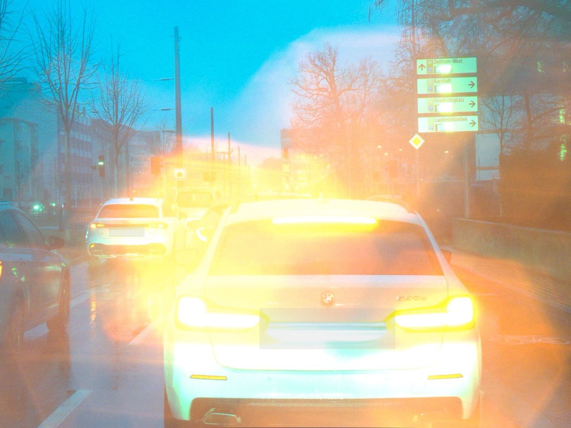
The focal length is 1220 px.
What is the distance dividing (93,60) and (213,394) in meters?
28.7

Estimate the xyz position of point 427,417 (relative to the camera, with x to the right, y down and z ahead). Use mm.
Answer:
(727, 1035, 6244)

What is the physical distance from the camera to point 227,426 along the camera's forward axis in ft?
20.8

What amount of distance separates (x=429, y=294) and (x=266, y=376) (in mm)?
948

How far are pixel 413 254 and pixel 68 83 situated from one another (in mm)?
29251

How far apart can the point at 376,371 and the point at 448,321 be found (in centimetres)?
46

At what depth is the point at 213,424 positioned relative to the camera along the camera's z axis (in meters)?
6.35

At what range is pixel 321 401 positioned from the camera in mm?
6298

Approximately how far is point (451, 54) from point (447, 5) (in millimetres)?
11345

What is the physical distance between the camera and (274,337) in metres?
6.37

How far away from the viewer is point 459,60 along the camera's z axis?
35.7m

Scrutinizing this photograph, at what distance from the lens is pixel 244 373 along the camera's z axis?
634cm

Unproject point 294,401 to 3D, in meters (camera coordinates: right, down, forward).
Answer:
(0.05, 0.95, 6.28)

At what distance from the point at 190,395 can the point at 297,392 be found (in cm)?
56

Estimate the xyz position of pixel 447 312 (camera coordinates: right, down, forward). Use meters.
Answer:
(0.85, 0.51, 6.37)

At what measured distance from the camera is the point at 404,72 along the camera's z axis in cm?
3586

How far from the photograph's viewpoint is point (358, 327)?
6.37 m

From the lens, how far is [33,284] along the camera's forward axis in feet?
34.5

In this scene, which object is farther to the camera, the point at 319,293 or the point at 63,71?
the point at 63,71

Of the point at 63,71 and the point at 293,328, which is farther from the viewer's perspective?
the point at 63,71
